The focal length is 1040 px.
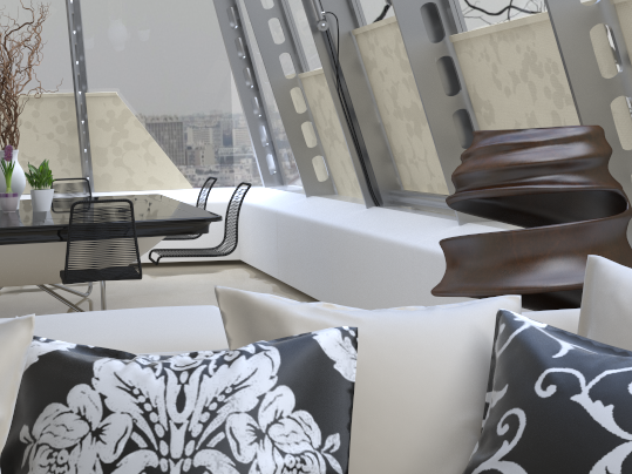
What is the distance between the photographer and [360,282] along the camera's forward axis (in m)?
6.50

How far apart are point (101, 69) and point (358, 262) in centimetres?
461

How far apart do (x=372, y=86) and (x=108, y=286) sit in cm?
323

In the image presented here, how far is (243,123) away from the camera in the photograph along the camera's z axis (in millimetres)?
10319

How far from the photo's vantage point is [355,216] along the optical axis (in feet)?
22.9

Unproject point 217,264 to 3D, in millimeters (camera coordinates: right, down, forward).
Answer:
(-963, 266, 10170)

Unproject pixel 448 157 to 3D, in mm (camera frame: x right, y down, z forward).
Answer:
(708, -425, 5568)

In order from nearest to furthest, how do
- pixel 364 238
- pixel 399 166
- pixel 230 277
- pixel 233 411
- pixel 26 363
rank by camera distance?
1. pixel 233 411
2. pixel 26 363
3. pixel 364 238
4. pixel 399 166
5. pixel 230 277

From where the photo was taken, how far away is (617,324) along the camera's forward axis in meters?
1.90

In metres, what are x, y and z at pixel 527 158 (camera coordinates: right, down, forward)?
(0.63, -0.23, 3.10)

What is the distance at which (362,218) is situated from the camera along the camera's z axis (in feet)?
22.3

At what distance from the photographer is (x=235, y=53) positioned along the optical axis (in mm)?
9861

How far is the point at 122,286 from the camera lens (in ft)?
28.9

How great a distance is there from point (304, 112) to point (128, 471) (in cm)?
717

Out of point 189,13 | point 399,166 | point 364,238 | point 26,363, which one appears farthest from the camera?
point 189,13

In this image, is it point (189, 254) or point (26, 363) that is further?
point (189, 254)

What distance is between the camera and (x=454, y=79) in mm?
5632

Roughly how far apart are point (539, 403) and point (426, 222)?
446 cm

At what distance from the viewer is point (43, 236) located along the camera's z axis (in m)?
6.05

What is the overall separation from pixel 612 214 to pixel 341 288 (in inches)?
142

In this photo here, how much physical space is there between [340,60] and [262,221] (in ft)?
8.19

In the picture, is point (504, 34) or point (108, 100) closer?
point (504, 34)
